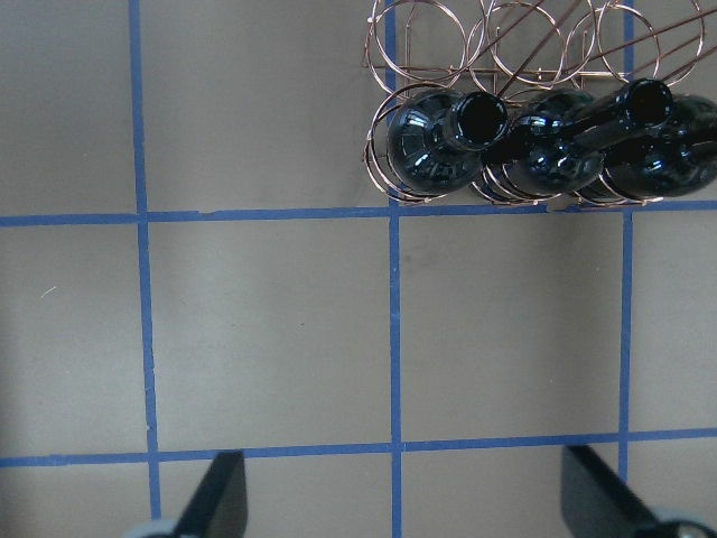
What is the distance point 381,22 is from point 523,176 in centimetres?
23.5

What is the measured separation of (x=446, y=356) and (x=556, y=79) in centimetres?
29.0

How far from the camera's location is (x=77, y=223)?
1.631 feet

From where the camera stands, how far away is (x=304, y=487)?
0.527m

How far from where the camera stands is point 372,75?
0.499m

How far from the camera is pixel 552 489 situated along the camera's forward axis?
53.9 cm

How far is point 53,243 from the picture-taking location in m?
0.498

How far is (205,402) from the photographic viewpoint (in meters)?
0.516

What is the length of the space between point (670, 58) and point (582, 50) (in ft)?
0.302

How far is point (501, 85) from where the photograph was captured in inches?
19.89

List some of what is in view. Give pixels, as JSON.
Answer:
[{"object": "copper wire basket", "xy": [448, 44]}]

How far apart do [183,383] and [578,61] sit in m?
0.504

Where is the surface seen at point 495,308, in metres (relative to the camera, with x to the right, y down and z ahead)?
(0.132, 0.044, 0.522)

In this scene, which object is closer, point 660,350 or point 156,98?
point 156,98

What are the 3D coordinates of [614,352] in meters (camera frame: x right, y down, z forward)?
(0.256, 0.089, 0.531)

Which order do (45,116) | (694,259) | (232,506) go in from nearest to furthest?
1. (232,506)
2. (45,116)
3. (694,259)

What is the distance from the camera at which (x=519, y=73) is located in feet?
1.623

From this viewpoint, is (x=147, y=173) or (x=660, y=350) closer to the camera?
(x=147, y=173)
